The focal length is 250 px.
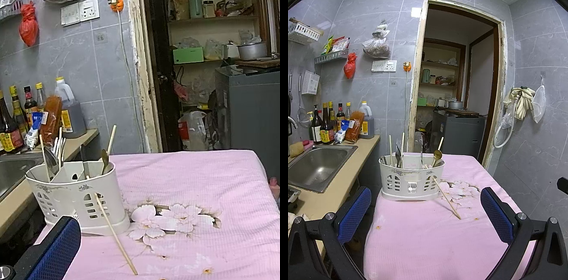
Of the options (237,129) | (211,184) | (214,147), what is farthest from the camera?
(214,147)

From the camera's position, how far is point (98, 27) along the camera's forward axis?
3.049 ft

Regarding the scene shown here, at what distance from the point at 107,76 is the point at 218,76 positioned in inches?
34.83

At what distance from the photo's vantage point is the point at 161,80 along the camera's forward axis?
1705mm

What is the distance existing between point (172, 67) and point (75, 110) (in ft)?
3.664

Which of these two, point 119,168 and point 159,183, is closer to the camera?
point 159,183

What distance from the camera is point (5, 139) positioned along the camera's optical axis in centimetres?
95.8

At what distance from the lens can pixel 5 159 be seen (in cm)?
95.1

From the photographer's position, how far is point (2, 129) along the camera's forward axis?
0.954m

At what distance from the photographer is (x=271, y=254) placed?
320 millimetres

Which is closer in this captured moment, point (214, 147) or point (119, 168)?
point (119, 168)

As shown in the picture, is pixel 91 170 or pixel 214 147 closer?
pixel 91 170

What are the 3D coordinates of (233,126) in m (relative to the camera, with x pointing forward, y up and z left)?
(1.305, 0.077, -0.509)

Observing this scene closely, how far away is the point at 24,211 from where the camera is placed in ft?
2.018

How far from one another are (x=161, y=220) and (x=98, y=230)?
12.3 cm

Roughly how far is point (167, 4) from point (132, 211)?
1897 mm

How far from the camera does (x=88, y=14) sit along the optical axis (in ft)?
2.992

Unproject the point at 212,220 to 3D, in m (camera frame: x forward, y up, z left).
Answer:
(0.439, -0.152, -0.132)

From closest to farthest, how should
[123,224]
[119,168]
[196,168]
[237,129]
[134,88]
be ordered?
[123,224], [196,168], [119,168], [134,88], [237,129]

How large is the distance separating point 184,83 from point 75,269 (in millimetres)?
2014

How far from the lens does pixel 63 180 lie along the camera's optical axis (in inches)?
18.99

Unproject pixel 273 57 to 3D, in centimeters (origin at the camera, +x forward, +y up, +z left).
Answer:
(135.6, 53.3, -81.7)

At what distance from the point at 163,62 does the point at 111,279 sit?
162.7 centimetres
